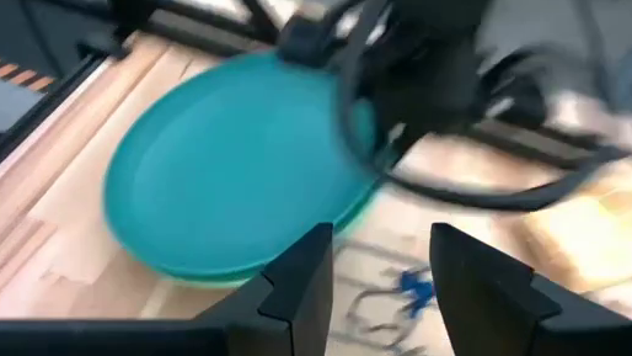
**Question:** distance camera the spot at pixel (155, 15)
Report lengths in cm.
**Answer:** Around 52.8 cm.

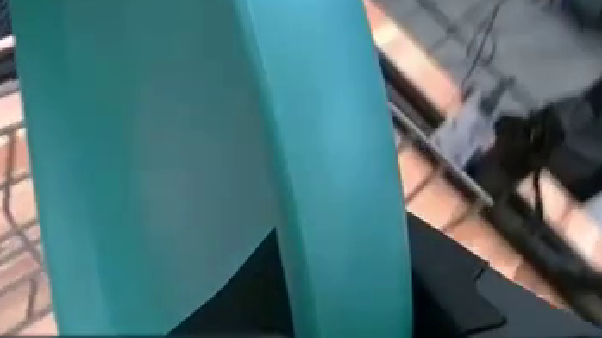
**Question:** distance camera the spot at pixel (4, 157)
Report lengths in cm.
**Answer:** Around 42.6 cm.

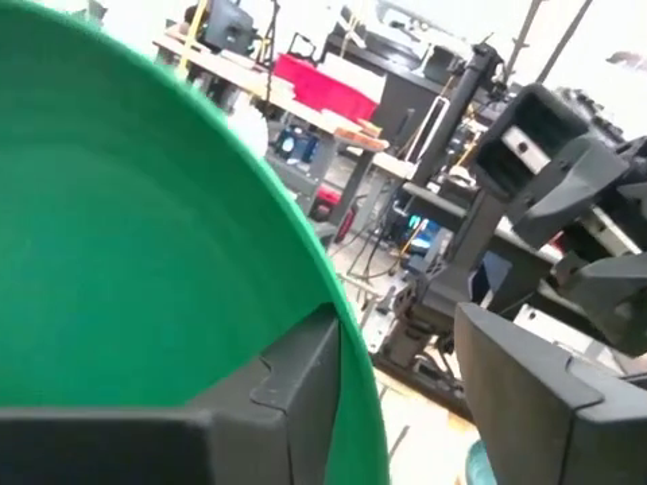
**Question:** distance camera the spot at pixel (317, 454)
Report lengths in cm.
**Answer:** Around 7.7 cm.

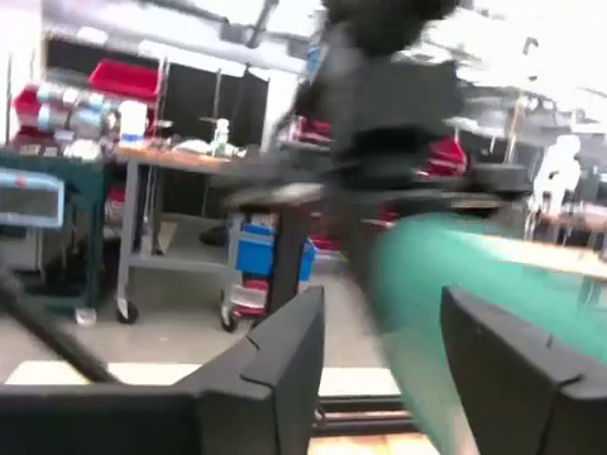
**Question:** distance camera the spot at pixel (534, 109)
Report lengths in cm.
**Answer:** Around 440.0 cm.

